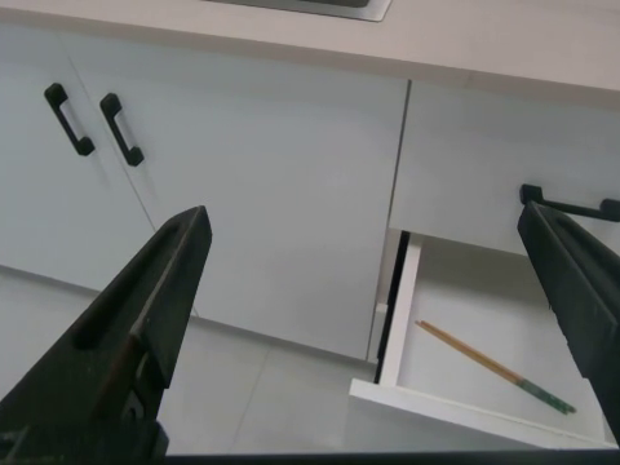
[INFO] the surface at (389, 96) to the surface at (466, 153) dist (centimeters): 9.3
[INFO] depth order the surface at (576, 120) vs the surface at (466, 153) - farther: surface at (466, 153)
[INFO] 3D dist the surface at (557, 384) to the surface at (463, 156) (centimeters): 39.1
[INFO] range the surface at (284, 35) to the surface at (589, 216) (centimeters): 32.8
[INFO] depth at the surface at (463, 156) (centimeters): 39.2
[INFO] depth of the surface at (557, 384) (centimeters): 56.2
